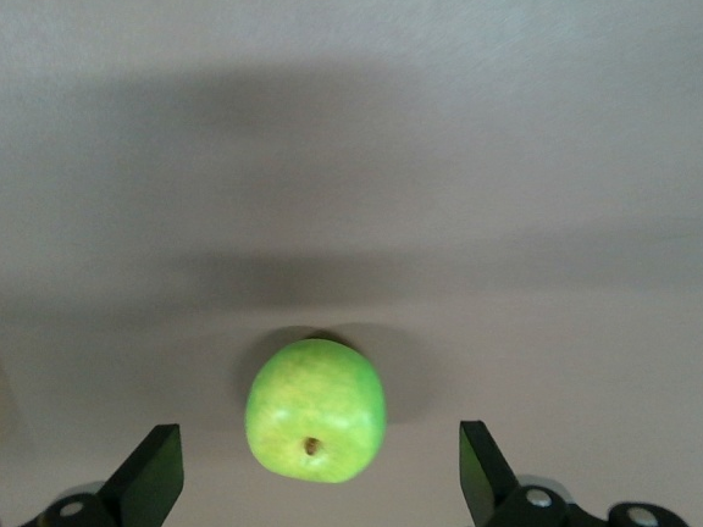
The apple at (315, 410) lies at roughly 0.248 m from the camera.
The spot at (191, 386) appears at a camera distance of 0.322 m.
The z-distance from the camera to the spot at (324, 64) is 0.236 m.
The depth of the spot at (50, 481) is 0.366 m.
